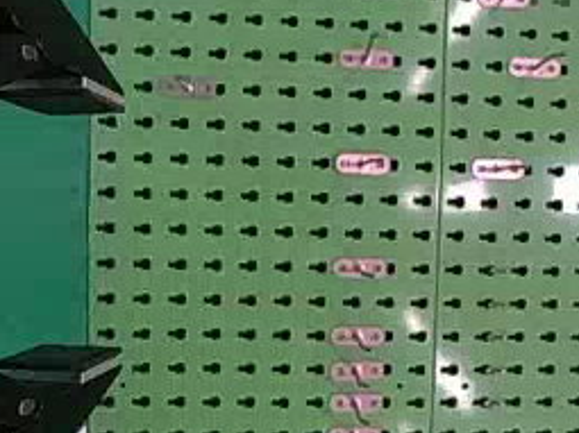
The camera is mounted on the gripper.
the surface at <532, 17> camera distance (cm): 71.4
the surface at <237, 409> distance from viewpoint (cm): 74.4
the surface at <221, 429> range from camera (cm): 74.5
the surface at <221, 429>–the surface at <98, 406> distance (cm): 18.6
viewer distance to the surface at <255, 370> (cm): 74.1
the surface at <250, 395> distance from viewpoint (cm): 74.2
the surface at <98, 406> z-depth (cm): 75.1
